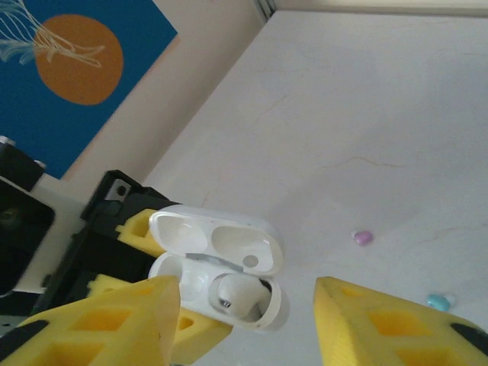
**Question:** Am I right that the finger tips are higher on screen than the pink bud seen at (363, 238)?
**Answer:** no

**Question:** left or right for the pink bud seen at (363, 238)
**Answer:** right

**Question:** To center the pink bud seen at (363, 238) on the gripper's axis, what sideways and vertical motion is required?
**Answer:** 15.8 centimeters right / 17.4 centimeters down

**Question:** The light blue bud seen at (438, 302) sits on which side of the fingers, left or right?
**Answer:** right

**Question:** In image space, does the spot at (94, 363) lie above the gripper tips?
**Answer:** no

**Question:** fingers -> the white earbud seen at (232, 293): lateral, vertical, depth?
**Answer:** 0.5 centimeters left / 0.9 centimeters down / 0.6 centimeters forward

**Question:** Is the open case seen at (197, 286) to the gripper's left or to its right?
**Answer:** left

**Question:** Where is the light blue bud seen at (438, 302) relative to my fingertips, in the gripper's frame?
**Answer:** 21.3 centimeters right / 19.3 centimeters down / 16.7 centimeters forward

